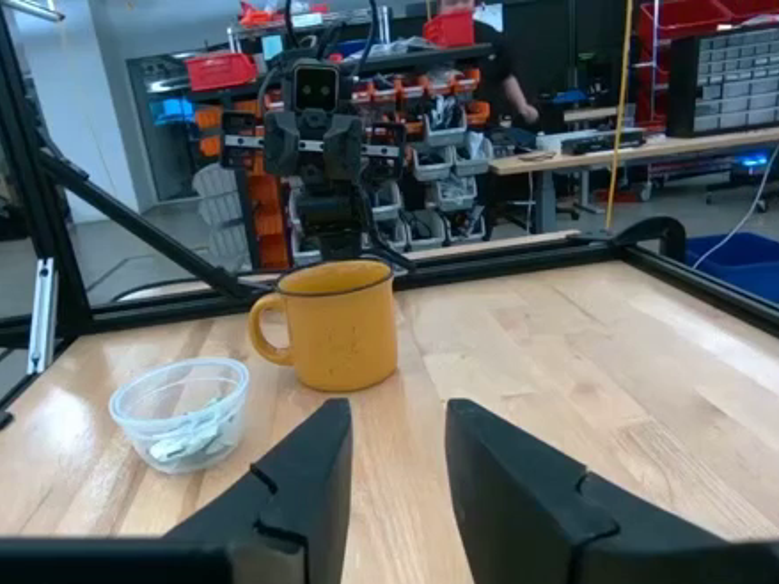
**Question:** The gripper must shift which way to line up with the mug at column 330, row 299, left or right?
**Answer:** Left

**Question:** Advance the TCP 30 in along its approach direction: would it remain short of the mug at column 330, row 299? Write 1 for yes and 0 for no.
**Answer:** 0

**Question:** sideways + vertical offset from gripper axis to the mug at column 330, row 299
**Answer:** Left: 0.8 in and down: 3.5 in

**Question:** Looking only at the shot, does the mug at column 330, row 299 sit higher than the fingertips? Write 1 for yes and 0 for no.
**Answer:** 1

